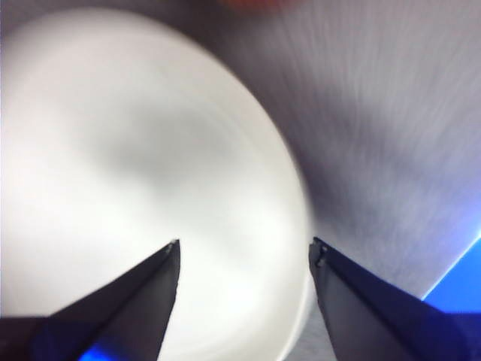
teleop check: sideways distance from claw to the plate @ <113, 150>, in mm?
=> left by 77 mm
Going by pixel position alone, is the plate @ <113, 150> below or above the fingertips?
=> above
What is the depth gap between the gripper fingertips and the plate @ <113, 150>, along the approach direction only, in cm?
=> 8.4 cm
